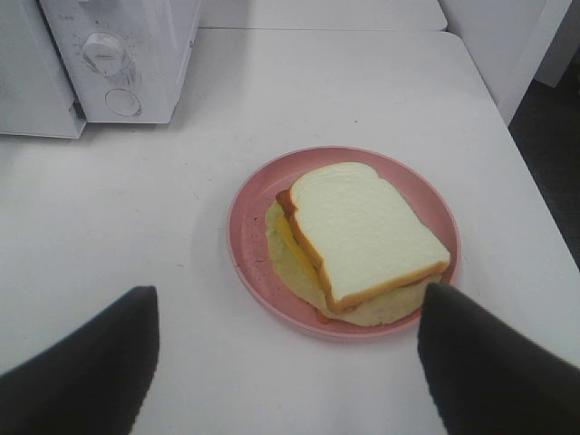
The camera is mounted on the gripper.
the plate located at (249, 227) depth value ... 433mm
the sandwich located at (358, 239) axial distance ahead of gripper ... 234mm
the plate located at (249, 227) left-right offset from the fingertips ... 33mm to the left
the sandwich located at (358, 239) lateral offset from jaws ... 61mm to the right
